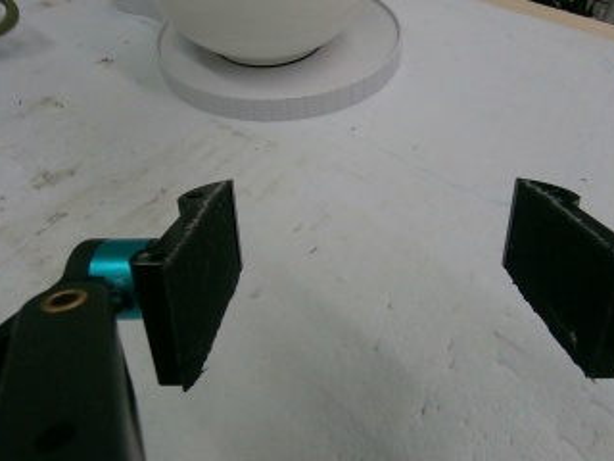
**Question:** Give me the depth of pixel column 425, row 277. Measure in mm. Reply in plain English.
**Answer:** Estimated at 181 mm.

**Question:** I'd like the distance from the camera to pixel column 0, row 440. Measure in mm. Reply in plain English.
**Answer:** About 50 mm.

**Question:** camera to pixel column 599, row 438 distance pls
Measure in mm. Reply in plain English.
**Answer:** Looks like 136 mm.

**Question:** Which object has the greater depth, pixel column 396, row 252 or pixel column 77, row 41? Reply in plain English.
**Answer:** The more distant is pixel column 77, row 41.

